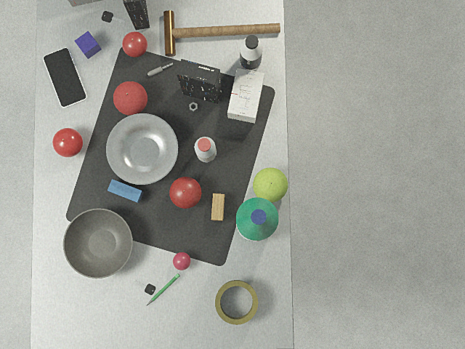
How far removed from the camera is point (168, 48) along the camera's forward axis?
5.084ft

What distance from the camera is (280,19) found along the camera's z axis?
158.4cm

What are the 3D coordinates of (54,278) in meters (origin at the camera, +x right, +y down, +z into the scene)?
(-0.426, 0.248, 1.511)

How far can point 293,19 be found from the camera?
2561 mm

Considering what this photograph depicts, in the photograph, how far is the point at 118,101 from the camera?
149.2 cm

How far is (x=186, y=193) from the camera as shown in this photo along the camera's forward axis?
146.3 cm

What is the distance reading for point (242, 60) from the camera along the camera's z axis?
4.966 feet

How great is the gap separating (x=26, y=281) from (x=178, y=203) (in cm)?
122.6

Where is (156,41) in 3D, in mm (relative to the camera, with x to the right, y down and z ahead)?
(-190, -332, 1580)

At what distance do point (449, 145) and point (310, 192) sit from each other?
1.908 ft

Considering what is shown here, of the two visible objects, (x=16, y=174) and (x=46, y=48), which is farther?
(x=16, y=174)

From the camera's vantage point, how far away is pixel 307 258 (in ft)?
8.023

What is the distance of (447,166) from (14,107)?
1.735m

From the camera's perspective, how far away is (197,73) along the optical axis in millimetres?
1382

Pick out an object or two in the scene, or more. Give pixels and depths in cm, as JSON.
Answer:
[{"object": "box", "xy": [245, 95], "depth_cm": 149.9}, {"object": "bowl", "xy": [97, 243], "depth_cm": 151.6}]

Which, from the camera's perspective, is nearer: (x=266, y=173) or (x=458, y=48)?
(x=266, y=173)

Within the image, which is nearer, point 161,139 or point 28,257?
point 161,139

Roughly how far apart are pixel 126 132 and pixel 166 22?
0.290 m
